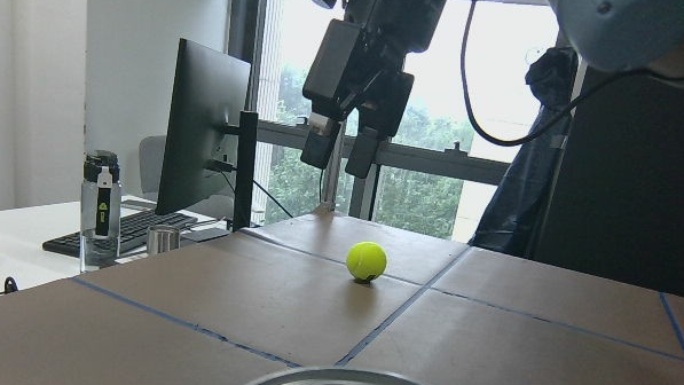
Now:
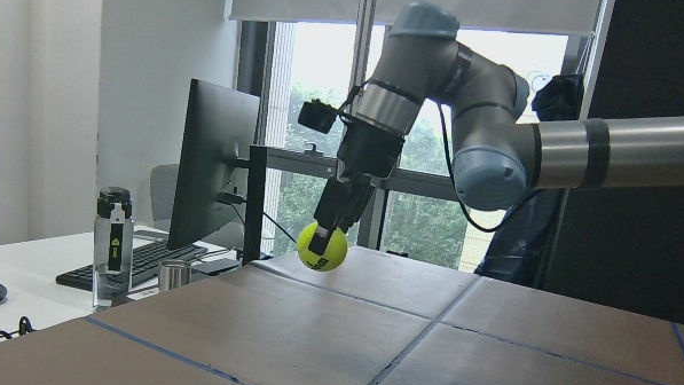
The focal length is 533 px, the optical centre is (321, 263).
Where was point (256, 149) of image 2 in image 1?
[246, 115]
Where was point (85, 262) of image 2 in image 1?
[72, 230]
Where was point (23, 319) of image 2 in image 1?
[8, 279]
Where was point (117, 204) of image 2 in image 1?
[104, 167]
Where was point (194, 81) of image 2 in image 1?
[182, 42]
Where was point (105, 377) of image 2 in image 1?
[92, 334]
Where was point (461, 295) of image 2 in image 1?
[451, 263]
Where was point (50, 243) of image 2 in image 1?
[37, 211]
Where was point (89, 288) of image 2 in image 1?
[77, 254]
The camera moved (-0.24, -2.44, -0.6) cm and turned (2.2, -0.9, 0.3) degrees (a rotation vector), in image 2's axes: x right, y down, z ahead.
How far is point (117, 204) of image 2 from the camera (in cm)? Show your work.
Same point in image 1: (104, 167)
Lens distortion: small
Without the rotation = (104, 167) rotated by (-2.2, 0.9, -0.3) degrees = (115, 190)
Disparity in y = 190 - 204 = -14 px
Pixels from centre = 190 - 263 = -73 px
Depth = (focal length * move down - pixels from centre * move ahead) / disparity = (533 * (-2.44) - (-73) * (-0.6)) / (-14) = (-1300.52 - 43.8) / (-14) = -1344.32 / (-14) = 96.0 cm
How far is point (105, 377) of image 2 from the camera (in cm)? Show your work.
Same point in image 1: (92, 334)
Lens distortion: small
Without the rotation = (92, 334) rotated by (-2.2, 0.9, -0.3) degrees = (101, 356)
Disparity in y = 356 - 377 = -21 px
Pixels from centre = 356 - 263 = 93 px
Depth = (focal length * move down - pixels from centre * move ahead) / disparity = (533 * (-2.44) - 93 * (-0.6)) / (-21) = (-1300.52 - (-55.8)) / (-21) = -1244.72 / (-21) = 59.3 cm
